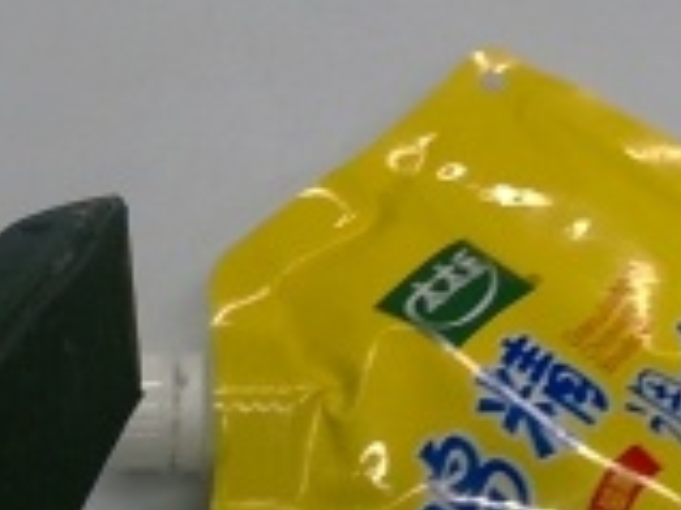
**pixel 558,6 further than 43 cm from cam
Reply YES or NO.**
NO

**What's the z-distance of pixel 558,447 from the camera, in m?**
0.158 m

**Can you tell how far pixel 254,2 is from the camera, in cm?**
27.3 cm

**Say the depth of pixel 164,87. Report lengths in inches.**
9.8 in

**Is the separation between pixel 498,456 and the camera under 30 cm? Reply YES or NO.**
YES

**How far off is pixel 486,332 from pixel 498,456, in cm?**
2.5 cm

